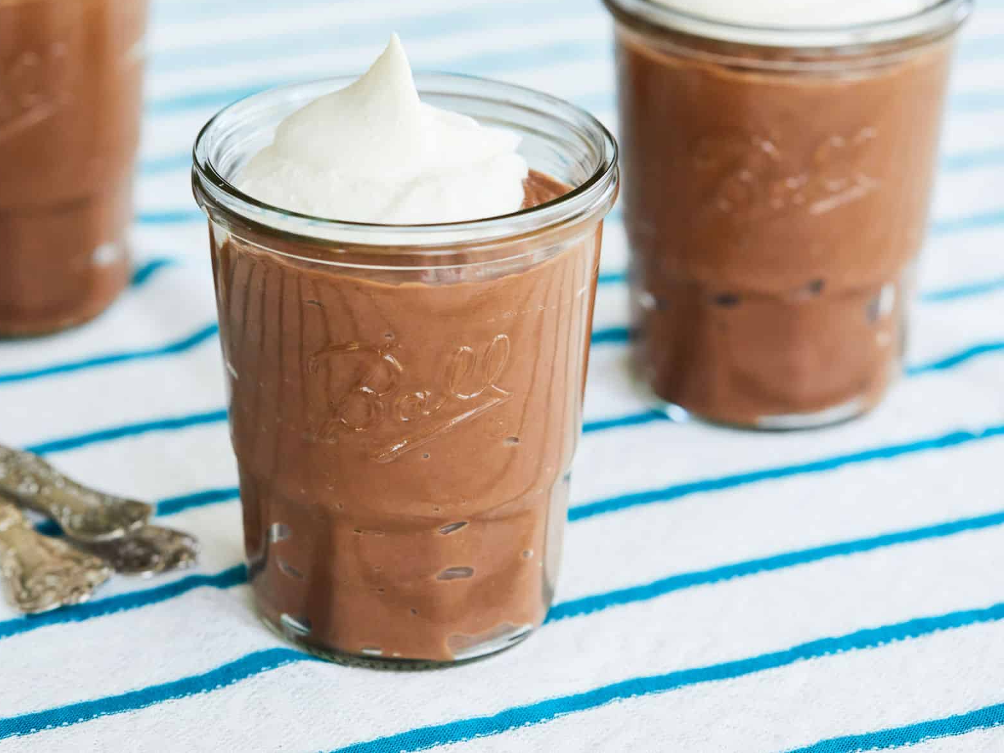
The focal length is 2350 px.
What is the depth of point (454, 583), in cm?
43.7
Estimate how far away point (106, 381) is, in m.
0.545
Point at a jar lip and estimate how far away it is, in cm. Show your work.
Location: (416, 235)
Endpoints: (192, 176), (616, 169)
Size in the image = √((616 − 192)² + (176 − 169)²) = 424 px
Actual size ≈ 7.5 cm
Depth = focal length × actual size ÷ size in the image = 2350 × 7.5 ÷ 424 = 41.6 cm
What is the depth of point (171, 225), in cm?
61.7
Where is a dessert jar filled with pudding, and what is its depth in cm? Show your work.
Location: (403, 350)
Endpoints: (398, 46), (403, 664)
Size in the image = √((403 − 398)² + (664 − 46)²) = 618 px
Actual size ≈ 11.1 cm
Depth = focal length × actual size ÷ size in the image = 2350 × 11.1 ÷ 618 = 42.2 cm
